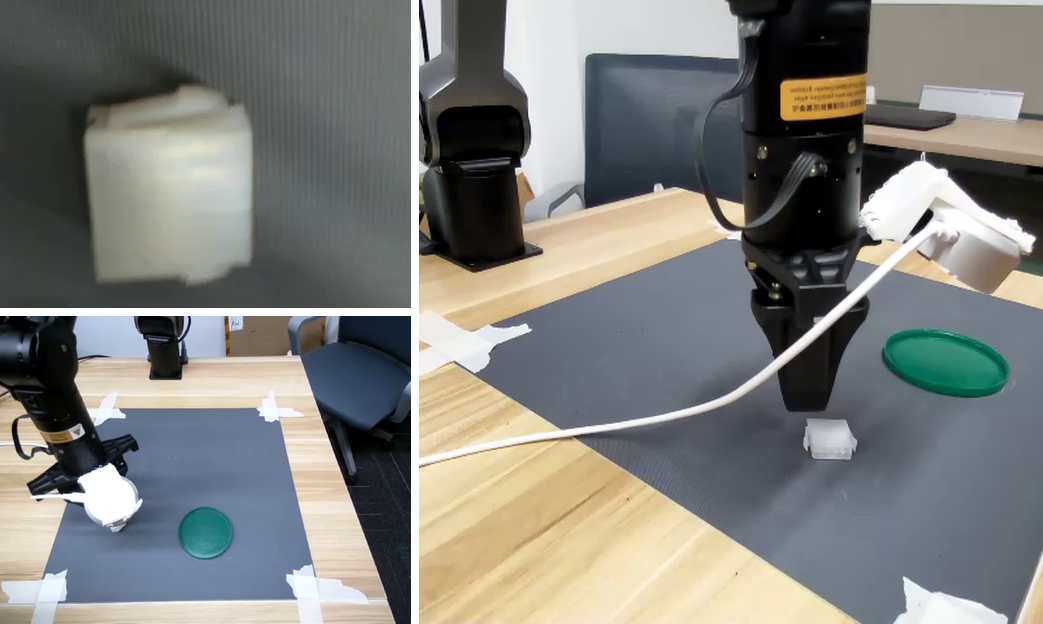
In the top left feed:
The small white block at (170, 191) is how far from the camera (metres)? Reply in plain English.
=> 0.119 m or so.
Need depth of the point at (335, 200) from the camera. (in metres) Reply in plain English.
=> Its depth is about 0.136 m.
need distance the point at (188, 239) to the small white block at (170, 191)
(in metres) Reply in plain English.
=> Around 0.009 m.
0.08 m — is the point at (0, 137) closer than that to the camera? Answer yes or no.
=> no
